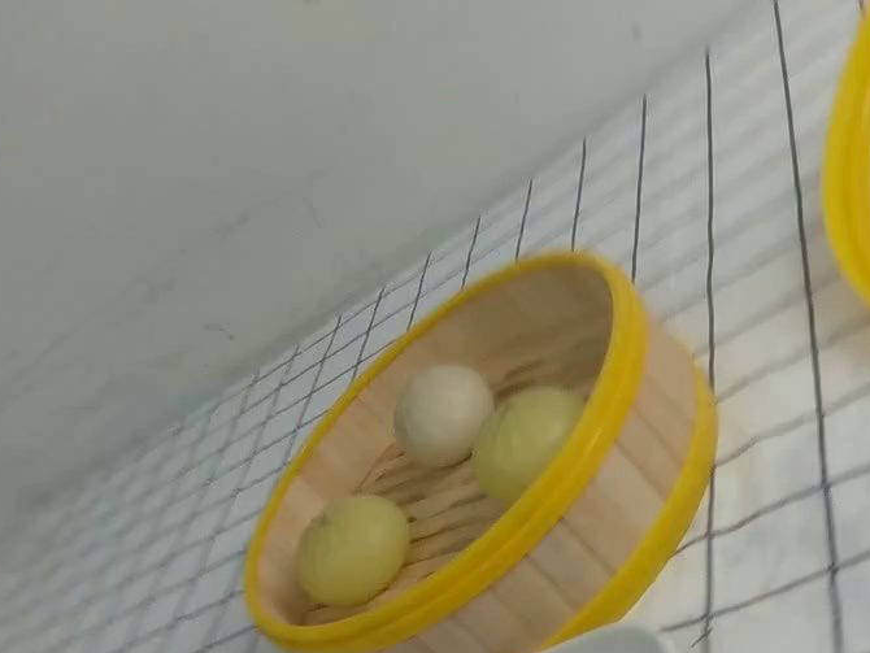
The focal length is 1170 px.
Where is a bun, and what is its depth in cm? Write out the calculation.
Location: (444, 413)
Opposite edges: (413, 460), (468, 368)
Size in the image = √((468 − 413)² + (460 − 368)²) = 107 px
Actual size ≈ 4.7 cm
Distance from the camera = focal length × actual size ÷ size in the image = 1170 × 4.7 ÷ 107 = 51.4 cm
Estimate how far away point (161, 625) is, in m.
0.695
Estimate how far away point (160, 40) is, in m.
0.714
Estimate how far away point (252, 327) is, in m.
0.855
